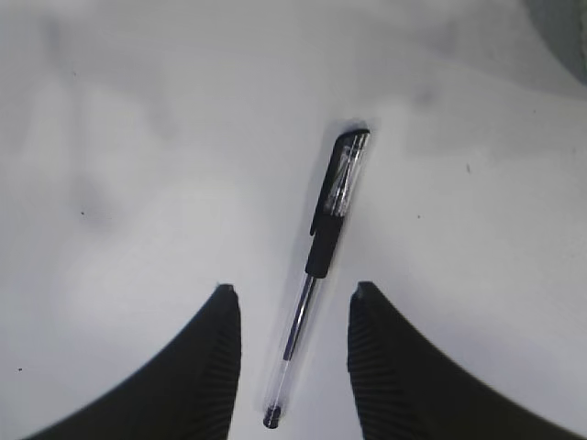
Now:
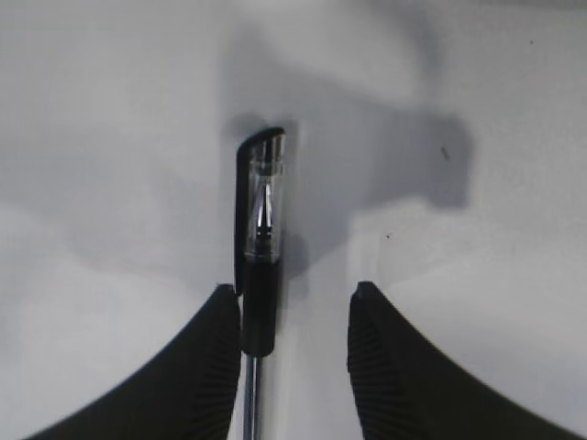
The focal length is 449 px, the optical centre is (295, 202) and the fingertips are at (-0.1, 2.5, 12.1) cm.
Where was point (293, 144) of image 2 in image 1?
[372, 142]
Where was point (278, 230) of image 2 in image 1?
[349, 195]
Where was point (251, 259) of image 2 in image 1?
[328, 209]
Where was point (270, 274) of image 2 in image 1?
[337, 222]
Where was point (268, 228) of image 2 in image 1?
[344, 191]
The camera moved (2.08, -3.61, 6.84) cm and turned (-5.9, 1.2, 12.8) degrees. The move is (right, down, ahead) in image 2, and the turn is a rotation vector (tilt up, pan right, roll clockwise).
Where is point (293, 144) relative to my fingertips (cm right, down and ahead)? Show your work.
Same point in image 1: (372, 142)
Lens distortion: small
Without the rotation = (372, 142) rotated by (5.9, -1.2, -12.8) degrees = (343, 80)
Disparity in y = 80 - 144 = -64 px
Pixels from centre = 80 - 202 = -122 px
Depth = (focal length * move down - pixels from centre * move ahead) / disparity = (449 * (-3.61) - (-122) * 6.84) / (-64) = (-1620.89 - (-834.48)) / (-64) = -786.41 / (-64) = 12.3 cm
Right of the camera = (x - centre x) * depth / focal length = (293 - 295) * 12.3 / 449 = -0.1 cm
Down from the camera = (y - centre y) * depth / focal length = (144 - 202) * 12.3 / 449 = -1.6 cm
From the fingertips = (right, down, depth) - fingertips = (-0.1, -1.6, 12.3) - (-0.1, 2.5, 12.1) = (0.0, -4.1, 0.2) cm
Is that point where the fingertips would close? no
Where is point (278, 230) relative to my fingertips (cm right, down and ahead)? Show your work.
Same point in image 1: (349, 195)
Lens distortion: small
Without the rotation = (349, 195) rotated by (5.9, -1.2, -12.8) degrees = (332, 138)
Disparity in y = 138 - 230 = -92 px
Pixels from centre = 138 - 202 = -64 px
Depth = (focal length * move down - pixels from centre * move ahead) / disparity = (449 * (-3.61) - (-64) * 6.84) / (-92) = (-1620.89 - (-437.76)) / (-92) = -1183.13 / (-92) = 12.9 cm
Right of the camera = (x - centre x) * depth / focal length = (278 - 295) * 12.9 / 449 = -0.5 cm
Down from the camera = (y - centre y) * depth / focal length = (230 - 202) * 12.9 / 449 = 0.8 cm
From the fingertips = (right, down, depth) - fingertips = (-0.5, 0.8, 12.9) - (-0.1, 2.5, 12.1) = (-0.4, -1.7, 0.8) cm
Is that point where the fingertips would close? maybe
